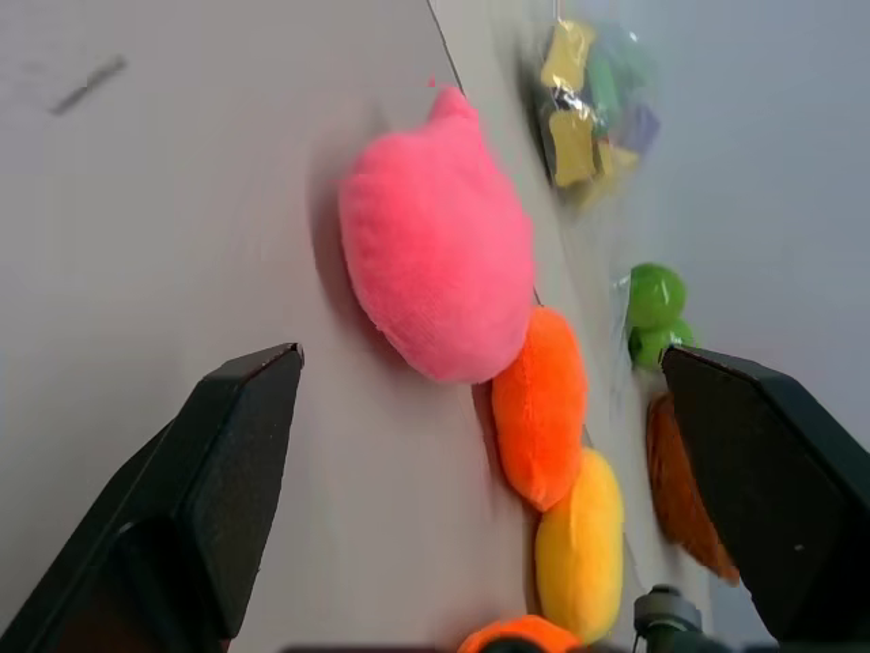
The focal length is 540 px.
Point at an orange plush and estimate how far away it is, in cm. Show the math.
Pixel: (538, 395)
Edge pixels: (531, 504), (545, 307)
Span in pixels = √((545 − 531)² + (504 − 307)²) = 197 px
Actual span ≈ 9.9 cm
Distance = focal length × actual span / span in pixels = 540 × 9.9 / 197 = 27.1 cm
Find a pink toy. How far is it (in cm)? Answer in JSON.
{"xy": [437, 227], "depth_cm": 16.9}
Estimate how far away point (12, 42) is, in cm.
10.7
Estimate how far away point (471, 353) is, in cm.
18.8
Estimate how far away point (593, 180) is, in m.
0.451
